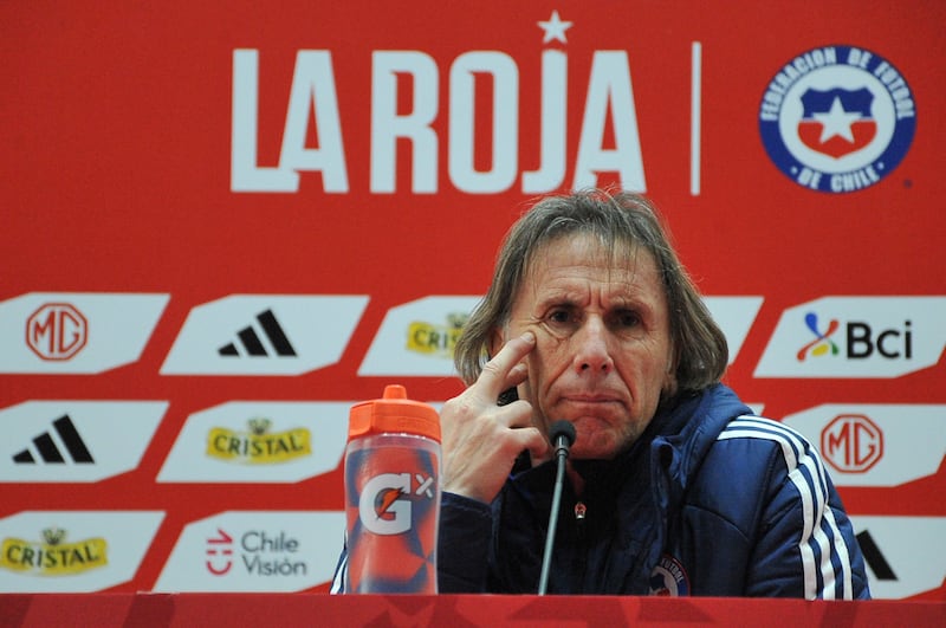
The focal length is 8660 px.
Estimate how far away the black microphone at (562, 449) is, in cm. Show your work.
Edges: (560, 420), (547, 593)
Actual size parallel to the image plane ≈ 15.8 cm
Size in pixels = √((560 - 547)² + (593 - 420)²) = 173 px
Depth = focal length · actual size / size in pixels = 8660 · 15.8 / 173 = 790.9 cm
